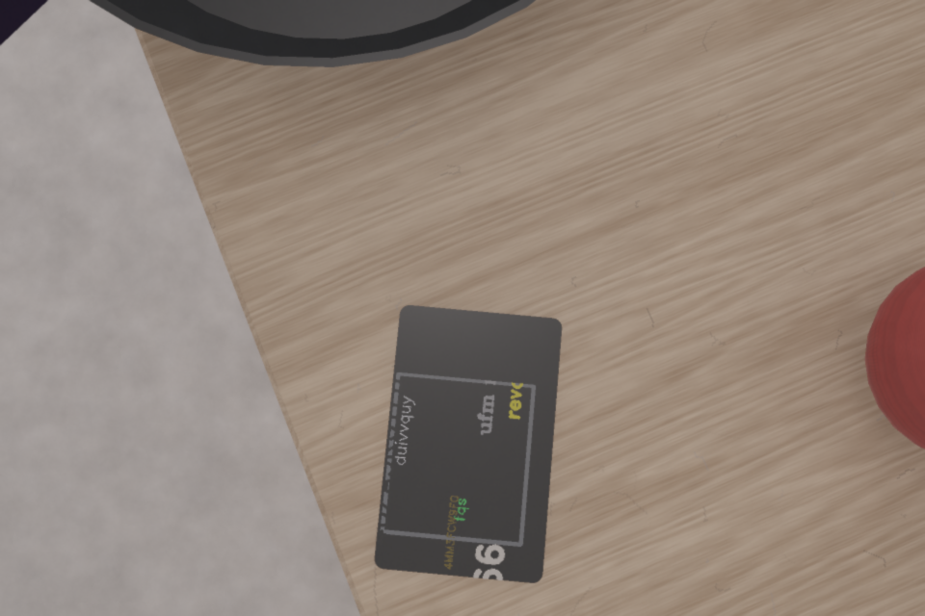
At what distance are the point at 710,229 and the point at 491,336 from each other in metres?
0.082

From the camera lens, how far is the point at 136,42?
4.340 ft

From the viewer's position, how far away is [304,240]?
0.383m

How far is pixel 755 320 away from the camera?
378 mm

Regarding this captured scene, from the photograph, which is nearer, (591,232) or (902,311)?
(902,311)

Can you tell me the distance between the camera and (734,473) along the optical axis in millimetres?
369

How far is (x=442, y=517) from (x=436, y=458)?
0.062ft

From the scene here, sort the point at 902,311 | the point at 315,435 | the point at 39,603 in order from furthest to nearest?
the point at 39,603 → the point at 315,435 → the point at 902,311

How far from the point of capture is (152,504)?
123.0cm

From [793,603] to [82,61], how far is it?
3.822 ft

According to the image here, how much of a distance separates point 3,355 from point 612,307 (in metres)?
1.042

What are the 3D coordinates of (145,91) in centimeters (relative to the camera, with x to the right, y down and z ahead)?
(-36.4, -24.9, 131.2)

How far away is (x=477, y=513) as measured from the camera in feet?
1.201

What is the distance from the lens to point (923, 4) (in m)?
0.398

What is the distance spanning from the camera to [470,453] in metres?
0.369

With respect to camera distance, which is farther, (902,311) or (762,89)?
(762,89)

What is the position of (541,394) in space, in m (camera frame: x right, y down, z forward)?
(0.026, 0.028, 0.373)
